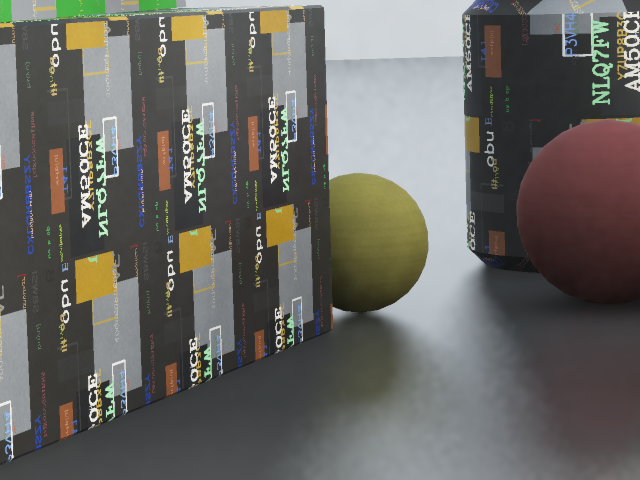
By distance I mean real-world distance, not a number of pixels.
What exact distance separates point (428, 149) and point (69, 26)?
90.8cm

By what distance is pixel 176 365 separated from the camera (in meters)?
0.623

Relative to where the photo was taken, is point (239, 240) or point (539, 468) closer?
point (539, 468)

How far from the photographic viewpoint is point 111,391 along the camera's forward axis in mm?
589

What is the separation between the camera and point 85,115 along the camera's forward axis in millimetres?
574

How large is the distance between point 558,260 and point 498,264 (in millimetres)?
115

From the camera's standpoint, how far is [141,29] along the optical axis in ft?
1.975

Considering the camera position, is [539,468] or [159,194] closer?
[539,468]

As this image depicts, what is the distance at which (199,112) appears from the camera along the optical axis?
63.5cm

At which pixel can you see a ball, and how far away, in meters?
(374, 242), 0.745 meters

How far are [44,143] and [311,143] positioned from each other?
0.543ft

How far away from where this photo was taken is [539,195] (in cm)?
75.1

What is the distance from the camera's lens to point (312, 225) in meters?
0.711

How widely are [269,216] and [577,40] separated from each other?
193mm

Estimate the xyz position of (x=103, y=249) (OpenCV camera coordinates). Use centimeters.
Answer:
(-5.1, 0.2, 58.4)

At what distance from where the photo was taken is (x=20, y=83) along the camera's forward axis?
0.544 m

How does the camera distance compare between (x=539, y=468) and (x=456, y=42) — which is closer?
(x=539, y=468)

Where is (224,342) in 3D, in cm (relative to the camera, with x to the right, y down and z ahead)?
(-2.5, 2.7, 65.2)
